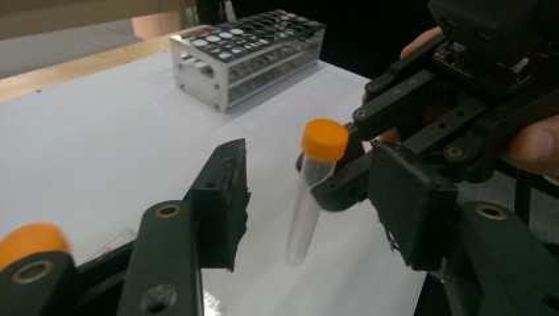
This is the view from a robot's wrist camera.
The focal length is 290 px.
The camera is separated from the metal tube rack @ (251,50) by 15 inches.
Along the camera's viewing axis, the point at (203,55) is 14 inches out.
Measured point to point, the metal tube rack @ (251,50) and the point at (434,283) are 13 inches apart.
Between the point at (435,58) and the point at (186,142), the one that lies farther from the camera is the point at (186,142).
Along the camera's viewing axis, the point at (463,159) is 5 inches out.
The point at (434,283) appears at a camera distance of 10 inches.
